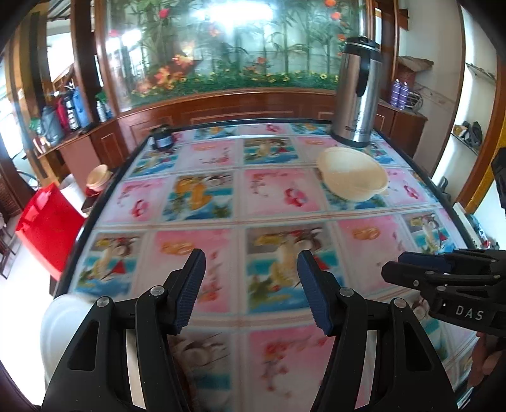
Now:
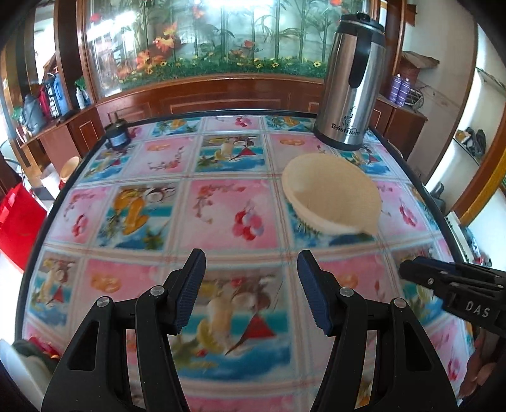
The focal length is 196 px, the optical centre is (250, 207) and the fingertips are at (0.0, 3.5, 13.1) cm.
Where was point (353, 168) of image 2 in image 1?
[365, 156]
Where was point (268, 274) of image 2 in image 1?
[317, 227]
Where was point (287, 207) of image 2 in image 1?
[321, 185]
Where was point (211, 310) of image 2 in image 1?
[279, 254]
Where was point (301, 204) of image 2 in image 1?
[331, 182]
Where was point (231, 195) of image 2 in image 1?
[278, 178]
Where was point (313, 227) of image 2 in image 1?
[343, 197]
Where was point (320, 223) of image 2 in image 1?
[347, 194]
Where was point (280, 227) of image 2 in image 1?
[319, 197]
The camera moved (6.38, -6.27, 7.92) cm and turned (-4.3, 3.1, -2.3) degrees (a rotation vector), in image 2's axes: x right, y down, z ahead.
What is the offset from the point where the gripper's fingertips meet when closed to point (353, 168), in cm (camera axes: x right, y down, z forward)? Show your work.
In image 1: (365, 156)
Lens distortion: too large to triangulate
Depth: about 27.1 cm
Right of the camera: about 16.1 cm
Down from the camera: about -6.1 cm
From the fingertips = (right, down, depth) - fingertips = (16.1, -6.1, 27.1) - (0.0, 3.5, 13.1) = (16.1, -9.6, 14.0) cm
Between the fingers? no
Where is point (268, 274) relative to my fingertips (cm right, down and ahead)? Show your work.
In image 1: (317, 227)
Lens distortion: small
Corrected for the turn = (317, 227) rotated by (4.3, -3.1, 2.3) degrees = (305, 214)
Shift in y = 214 - 274 = -60 px
Pixels from centre = 214 - 207 = 7 px
Depth = (focal length * move down - pixels from centre * move ahead) / shift = (196 * (-6.27) - 7 * 7.92) / (-60) = (-1228.92 - 55.44) / (-60) = -1284.36 / (-60) = 21.4 cm
Right of the camera: about 2.1 cm
Down from the camera: about 7.6 cm
From the fingertips = (right, down, depth) - fingertips = (2.1, 7.6, 21.4) - (0.0, 3.5, 13.1) = (2.1, 4.1, 8.3) cm
Between the fingers? no
